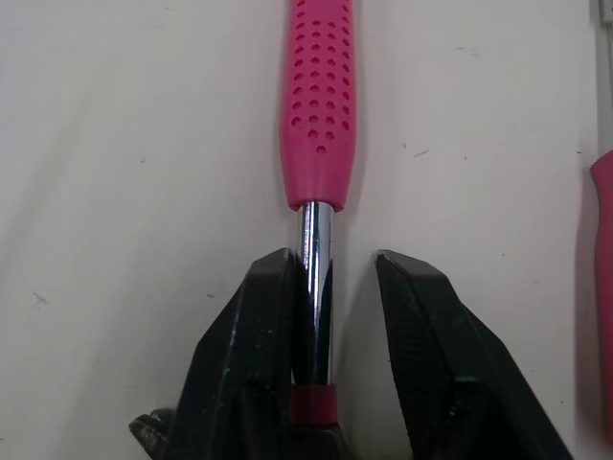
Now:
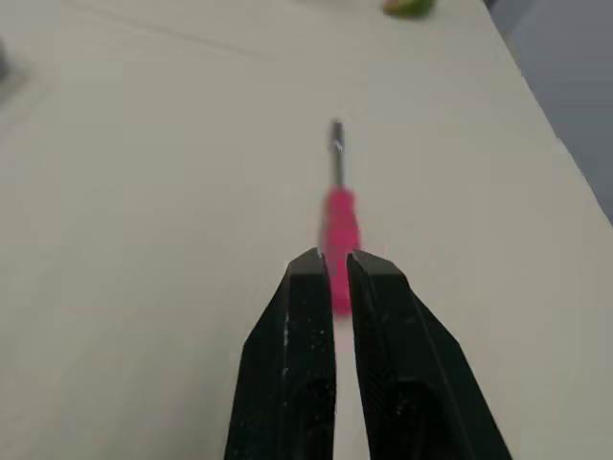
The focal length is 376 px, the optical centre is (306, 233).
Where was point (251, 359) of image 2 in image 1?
on the gripper
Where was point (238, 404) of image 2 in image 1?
on the gripper
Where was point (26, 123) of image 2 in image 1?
out of view
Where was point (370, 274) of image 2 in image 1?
on the gripper
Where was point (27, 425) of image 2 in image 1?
out of view
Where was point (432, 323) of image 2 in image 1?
on the gripper
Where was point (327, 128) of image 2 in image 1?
out of view
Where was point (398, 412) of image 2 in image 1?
on the gripper
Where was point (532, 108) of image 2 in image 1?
out of view
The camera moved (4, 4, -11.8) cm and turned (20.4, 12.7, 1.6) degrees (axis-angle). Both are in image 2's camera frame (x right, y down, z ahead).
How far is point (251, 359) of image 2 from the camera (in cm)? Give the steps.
In image 1: it moves with the camera, so can't triangulate
Estimated depth ≈ 6.2 cm
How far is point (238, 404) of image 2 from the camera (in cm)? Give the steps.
In image 1: it moves with the camera, so can't triangulate
Estimated depth ≈ 5.7 cm
